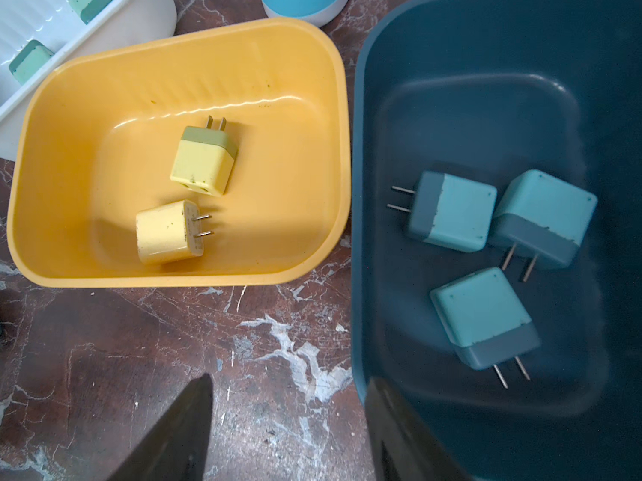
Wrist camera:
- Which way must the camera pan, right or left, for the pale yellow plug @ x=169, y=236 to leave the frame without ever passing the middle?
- right
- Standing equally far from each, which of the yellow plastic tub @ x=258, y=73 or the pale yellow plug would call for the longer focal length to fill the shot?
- the pale yellow plug
